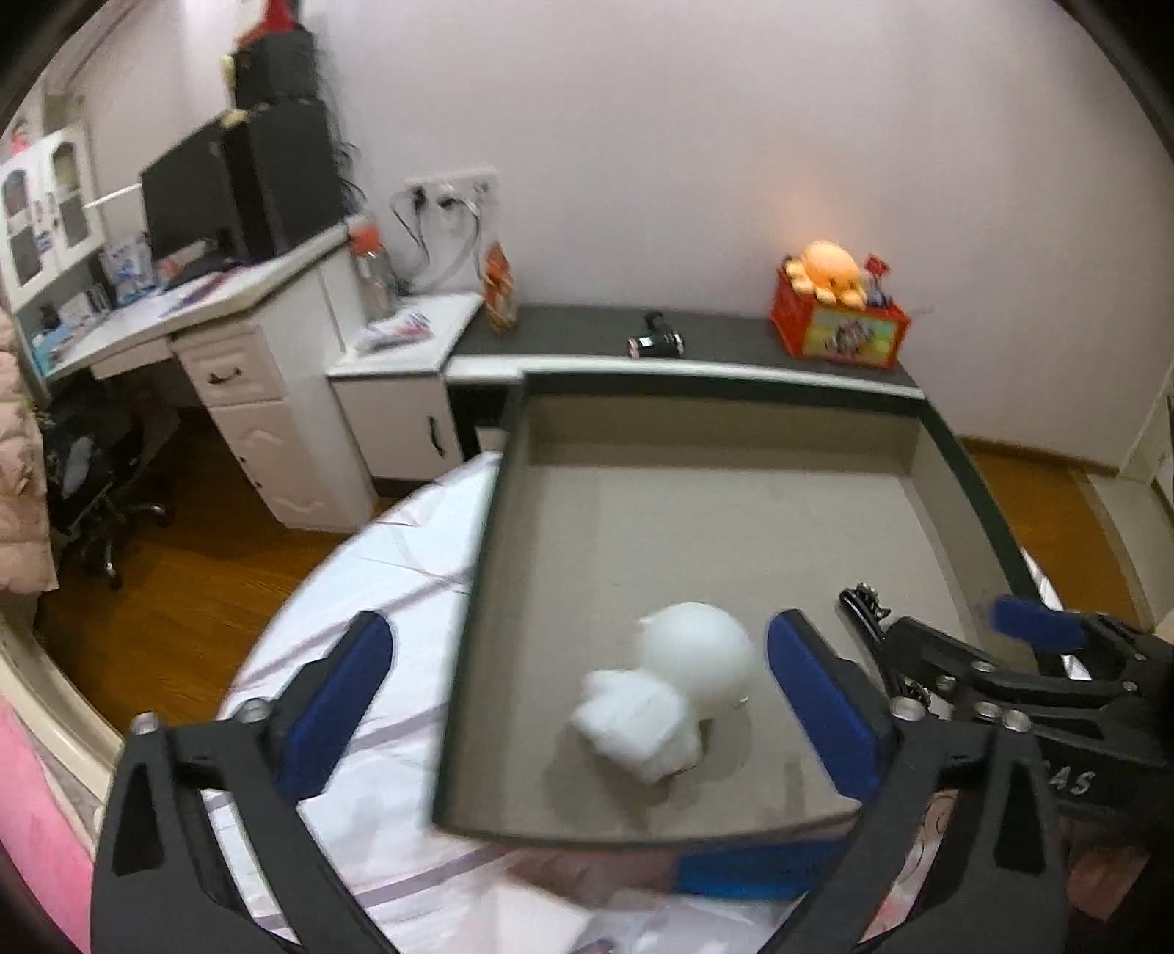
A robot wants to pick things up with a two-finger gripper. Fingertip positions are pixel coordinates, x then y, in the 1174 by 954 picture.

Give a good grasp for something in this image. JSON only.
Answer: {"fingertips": [[597, 651], [740, 749]]}

